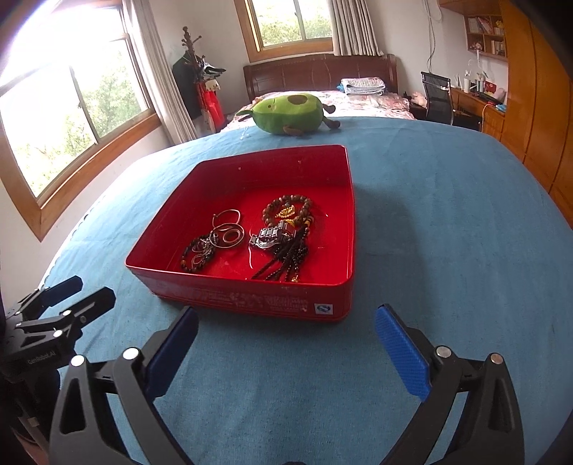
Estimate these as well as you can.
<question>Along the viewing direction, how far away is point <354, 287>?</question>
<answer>About 21.1 centimetres.</answer>
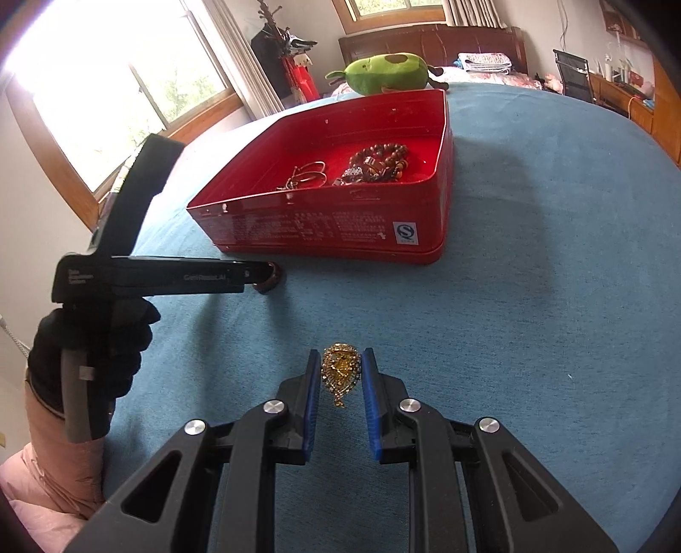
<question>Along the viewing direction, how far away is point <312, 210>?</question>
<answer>About 17.1 centimetres.</answer>
